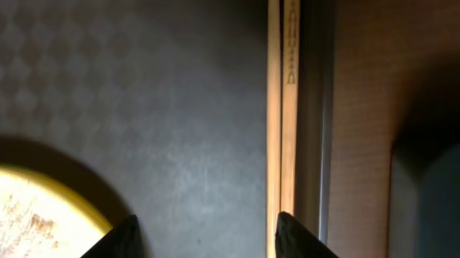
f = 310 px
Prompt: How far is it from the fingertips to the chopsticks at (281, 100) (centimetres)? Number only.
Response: 9.5

